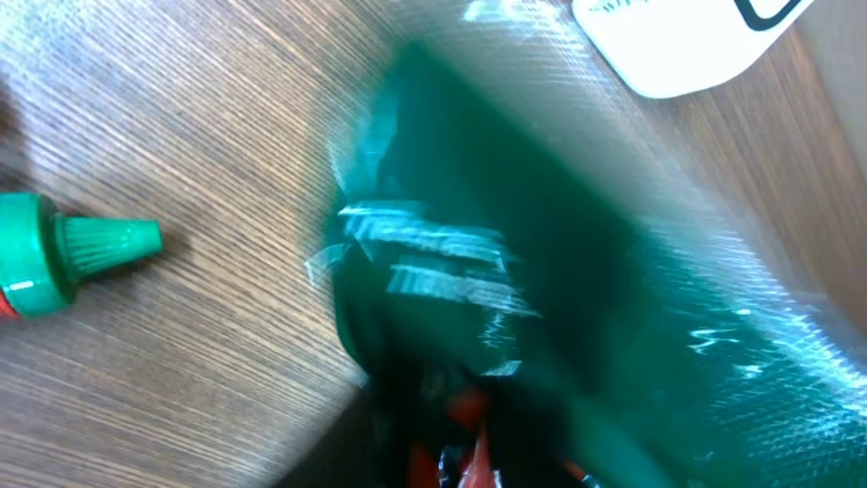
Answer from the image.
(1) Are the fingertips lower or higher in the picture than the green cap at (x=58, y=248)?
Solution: lower
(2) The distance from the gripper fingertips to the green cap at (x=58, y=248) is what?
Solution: 5.3 inches
